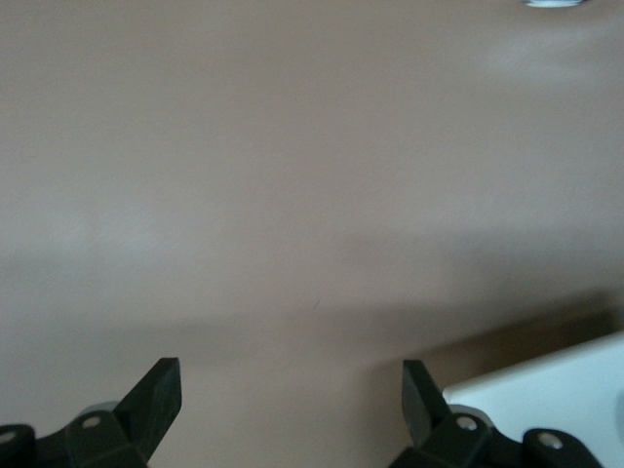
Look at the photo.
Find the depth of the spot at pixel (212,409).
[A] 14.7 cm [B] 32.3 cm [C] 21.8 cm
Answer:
B
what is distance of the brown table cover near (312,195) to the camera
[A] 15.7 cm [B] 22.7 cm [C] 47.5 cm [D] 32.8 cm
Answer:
D
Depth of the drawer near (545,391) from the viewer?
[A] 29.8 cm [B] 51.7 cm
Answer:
A
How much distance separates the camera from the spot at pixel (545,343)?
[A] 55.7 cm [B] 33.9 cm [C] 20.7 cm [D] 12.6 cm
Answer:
B
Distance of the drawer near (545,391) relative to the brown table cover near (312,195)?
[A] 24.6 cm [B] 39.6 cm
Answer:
A
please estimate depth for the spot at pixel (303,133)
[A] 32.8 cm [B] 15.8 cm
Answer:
A
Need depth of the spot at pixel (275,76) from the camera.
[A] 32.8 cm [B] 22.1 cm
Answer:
A
